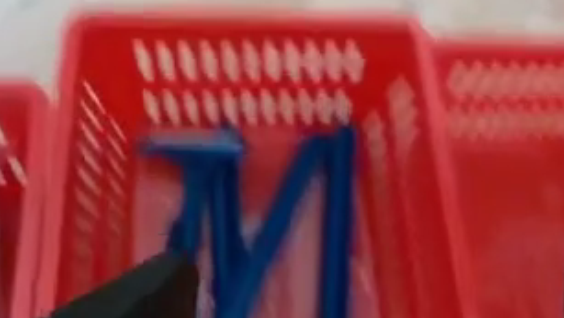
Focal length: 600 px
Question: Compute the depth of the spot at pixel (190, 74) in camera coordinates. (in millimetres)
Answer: 201

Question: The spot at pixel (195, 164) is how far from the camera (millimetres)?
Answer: 213

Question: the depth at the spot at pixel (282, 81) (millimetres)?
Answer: 209

